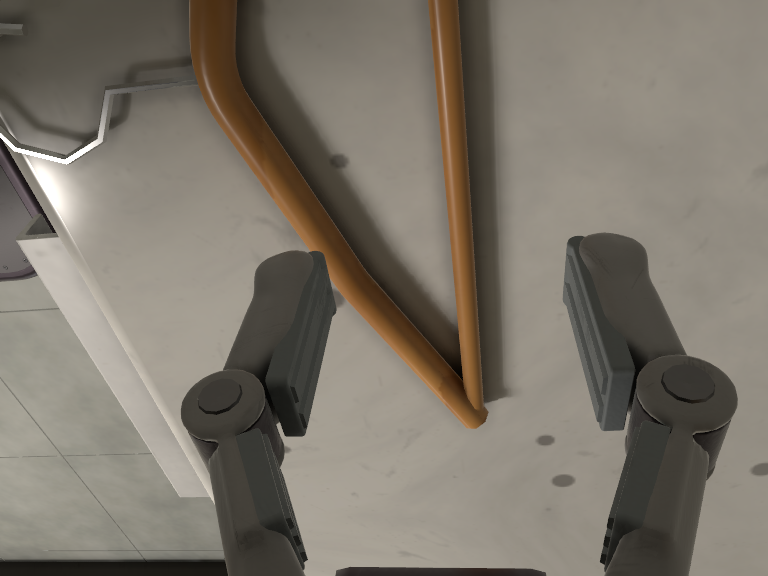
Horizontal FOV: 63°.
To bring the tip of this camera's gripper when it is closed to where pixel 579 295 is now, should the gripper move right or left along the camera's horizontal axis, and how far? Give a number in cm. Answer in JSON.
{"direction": "right", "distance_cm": 2.2}

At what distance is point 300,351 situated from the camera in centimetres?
10.6

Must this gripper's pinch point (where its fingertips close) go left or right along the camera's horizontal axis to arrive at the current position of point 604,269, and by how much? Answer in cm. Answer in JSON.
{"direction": "right", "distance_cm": 2.6}

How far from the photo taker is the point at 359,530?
0.45 meters

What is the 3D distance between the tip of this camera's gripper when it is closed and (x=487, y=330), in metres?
0.20

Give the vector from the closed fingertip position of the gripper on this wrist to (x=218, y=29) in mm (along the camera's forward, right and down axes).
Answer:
(91, -67, -88)

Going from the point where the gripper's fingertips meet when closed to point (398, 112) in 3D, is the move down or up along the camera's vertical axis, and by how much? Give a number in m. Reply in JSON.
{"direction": "up", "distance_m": 0.069}

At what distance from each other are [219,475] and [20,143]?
222mm

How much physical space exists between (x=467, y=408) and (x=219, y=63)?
206 mm

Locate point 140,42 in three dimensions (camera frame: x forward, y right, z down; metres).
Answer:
(0.230, -0.089, -0.089)

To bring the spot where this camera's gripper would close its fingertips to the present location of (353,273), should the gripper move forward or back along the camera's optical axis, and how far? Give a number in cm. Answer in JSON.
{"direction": "forward", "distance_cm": 15.7}

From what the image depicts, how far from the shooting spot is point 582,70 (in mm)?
226

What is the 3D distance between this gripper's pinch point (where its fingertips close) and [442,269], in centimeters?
17.1

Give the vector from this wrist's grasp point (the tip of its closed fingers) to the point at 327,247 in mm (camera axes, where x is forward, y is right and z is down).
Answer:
(147, -35, -19)

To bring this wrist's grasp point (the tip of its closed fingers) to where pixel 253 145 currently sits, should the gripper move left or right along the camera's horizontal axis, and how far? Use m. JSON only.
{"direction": "left", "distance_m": 0.061}

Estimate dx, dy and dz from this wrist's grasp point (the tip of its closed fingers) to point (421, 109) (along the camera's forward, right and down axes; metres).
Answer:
(0.120, 0.003, -0.070)

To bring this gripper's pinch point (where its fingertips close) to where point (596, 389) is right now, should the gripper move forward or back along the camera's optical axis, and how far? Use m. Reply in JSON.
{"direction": "back", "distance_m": 0.019}

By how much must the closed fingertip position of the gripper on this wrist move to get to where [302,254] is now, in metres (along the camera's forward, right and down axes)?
(0.002, -0.027, -0.009)

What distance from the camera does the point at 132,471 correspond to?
199.7 centimetres
